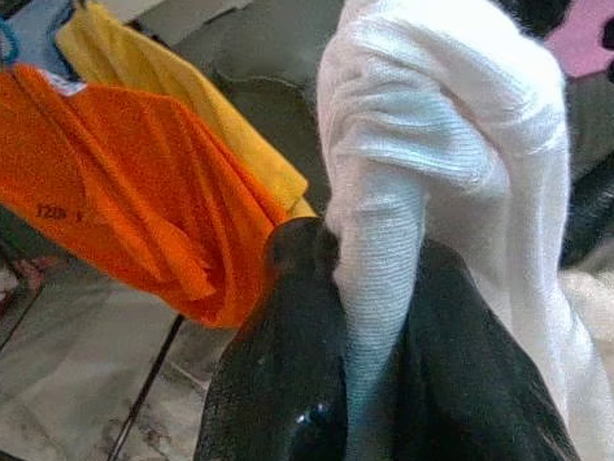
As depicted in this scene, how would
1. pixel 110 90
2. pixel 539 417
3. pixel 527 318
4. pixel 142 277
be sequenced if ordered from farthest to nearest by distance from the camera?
pixel 142 277 → pixel 110 90 → pixel 527 318 → pixel 539 417

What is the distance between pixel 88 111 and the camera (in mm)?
675

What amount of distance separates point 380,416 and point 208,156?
2.253ft

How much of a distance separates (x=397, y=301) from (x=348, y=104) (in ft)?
0.085

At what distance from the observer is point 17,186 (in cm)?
74.2

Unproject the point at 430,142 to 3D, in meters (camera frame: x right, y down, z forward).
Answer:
(0.016, -0.011, 0.067)

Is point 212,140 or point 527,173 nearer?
point 527,173

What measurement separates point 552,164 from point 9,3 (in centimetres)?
75.7

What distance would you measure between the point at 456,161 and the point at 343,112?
0.64 inches

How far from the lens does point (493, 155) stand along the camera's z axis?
0.073 meters

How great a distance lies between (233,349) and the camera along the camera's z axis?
64 millimetres

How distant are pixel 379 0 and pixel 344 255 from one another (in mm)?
35

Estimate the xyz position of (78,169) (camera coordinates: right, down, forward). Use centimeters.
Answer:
(-30.6, -8.2, 70.9)

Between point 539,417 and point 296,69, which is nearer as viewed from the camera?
point 539,417

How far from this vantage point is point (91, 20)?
0.754 meters

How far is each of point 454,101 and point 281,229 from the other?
3.3cm

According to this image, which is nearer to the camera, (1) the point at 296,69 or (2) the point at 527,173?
(2) the point at 527,173

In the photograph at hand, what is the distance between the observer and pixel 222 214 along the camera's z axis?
0.787 m

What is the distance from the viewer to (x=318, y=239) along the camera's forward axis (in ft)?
0.249

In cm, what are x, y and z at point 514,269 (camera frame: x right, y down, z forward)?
(3.7, 0.7, 9.2)

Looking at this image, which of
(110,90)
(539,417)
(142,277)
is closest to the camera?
(539,417)

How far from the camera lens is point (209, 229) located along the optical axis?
2.635 feet

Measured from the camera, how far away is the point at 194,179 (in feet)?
2.464
